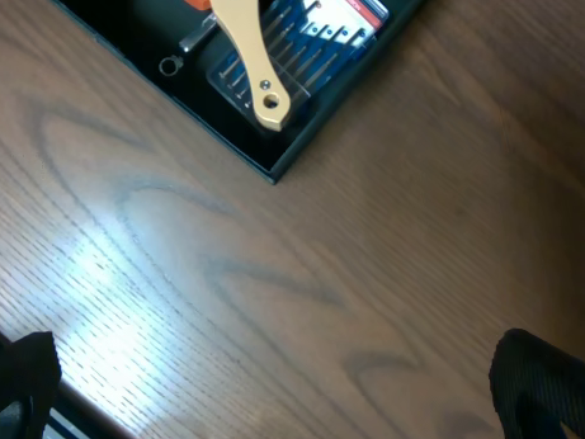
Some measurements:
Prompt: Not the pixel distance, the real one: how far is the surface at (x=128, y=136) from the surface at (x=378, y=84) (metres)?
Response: 0.204 m

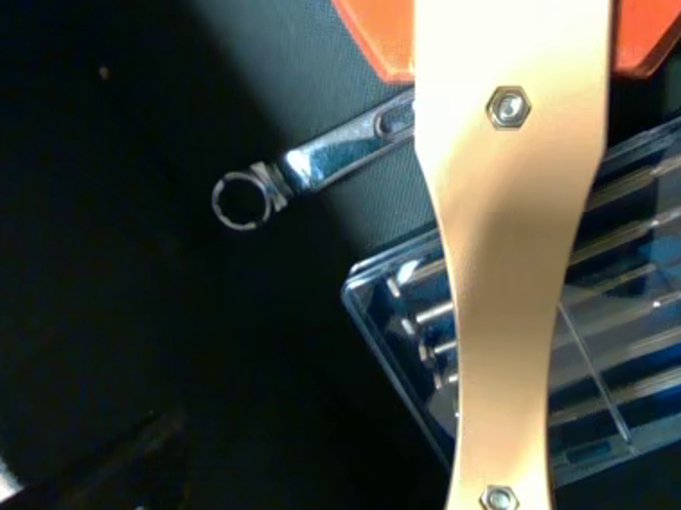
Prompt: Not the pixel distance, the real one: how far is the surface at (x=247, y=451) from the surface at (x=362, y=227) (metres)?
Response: 0.057 m

